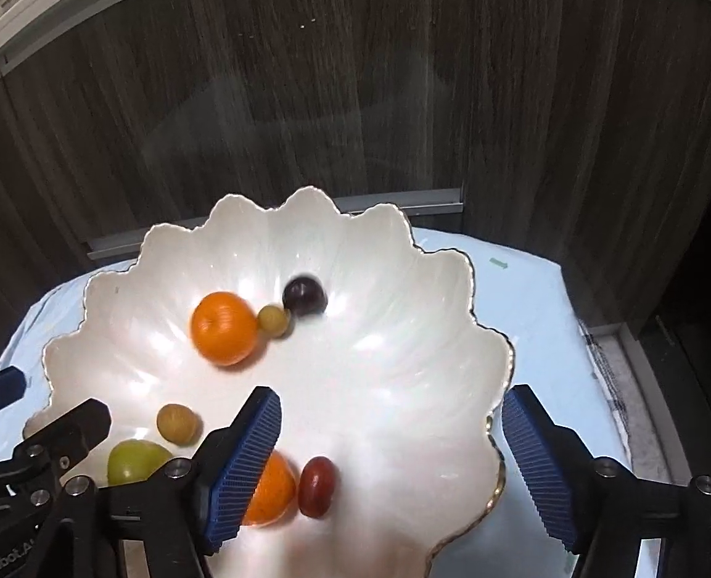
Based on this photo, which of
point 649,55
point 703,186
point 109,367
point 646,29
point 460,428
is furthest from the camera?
point 703,186

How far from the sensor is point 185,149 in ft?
1.319

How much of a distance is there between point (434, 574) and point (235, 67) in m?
0.448

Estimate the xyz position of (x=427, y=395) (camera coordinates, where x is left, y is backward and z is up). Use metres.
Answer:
(-0.039, -0.202, -0.059)

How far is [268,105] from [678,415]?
0.804 metres

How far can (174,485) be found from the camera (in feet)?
0.229

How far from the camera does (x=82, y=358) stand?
0.699 ft

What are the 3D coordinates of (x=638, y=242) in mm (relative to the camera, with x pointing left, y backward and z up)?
(-460, -493, 77)

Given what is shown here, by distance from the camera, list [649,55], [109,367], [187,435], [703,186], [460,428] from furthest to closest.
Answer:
[703,186] > [649,55] > [109,367] > [187,435] > [460,428]

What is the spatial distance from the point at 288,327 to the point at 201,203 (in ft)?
0.940

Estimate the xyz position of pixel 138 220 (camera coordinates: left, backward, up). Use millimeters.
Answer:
(312, -475, 96)

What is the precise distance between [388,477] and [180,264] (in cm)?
20.7

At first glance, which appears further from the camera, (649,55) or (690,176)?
(690,176)

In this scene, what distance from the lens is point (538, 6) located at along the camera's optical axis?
271 millimetres

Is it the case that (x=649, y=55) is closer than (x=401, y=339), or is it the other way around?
(x=401, y=339)

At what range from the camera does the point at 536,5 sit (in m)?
0.269

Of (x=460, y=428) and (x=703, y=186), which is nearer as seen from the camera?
(x=460, y=428)

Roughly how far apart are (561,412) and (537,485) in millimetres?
133

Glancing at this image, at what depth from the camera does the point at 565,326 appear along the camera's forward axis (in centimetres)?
22.4

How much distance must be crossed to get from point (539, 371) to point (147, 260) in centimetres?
28.3

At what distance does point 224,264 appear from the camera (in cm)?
27.3

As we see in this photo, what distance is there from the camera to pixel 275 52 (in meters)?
0.325

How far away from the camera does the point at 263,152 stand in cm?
41.2
